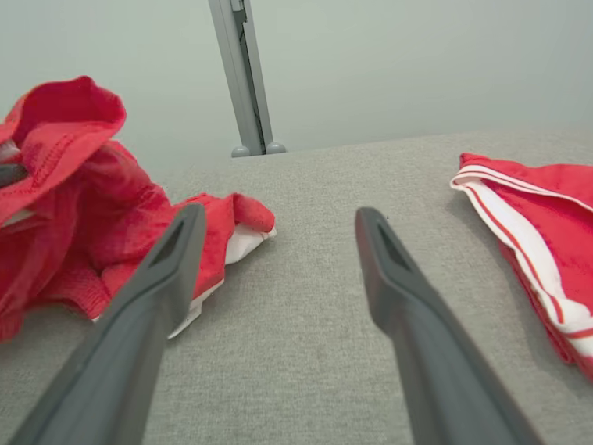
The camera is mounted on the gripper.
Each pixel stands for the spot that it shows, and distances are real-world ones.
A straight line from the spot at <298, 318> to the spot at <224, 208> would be 0.081 metres long.
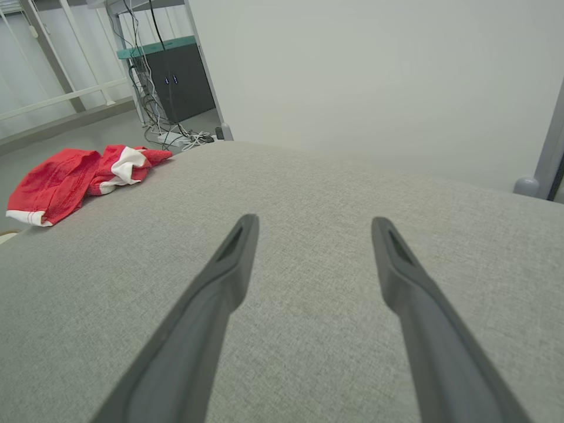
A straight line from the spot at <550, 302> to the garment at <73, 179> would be 0.583 metres long.
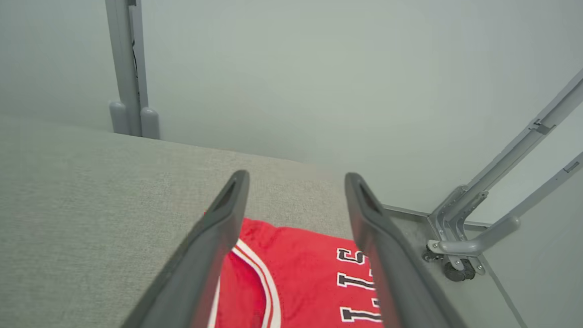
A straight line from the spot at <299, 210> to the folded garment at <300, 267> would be 0.098 metres long.
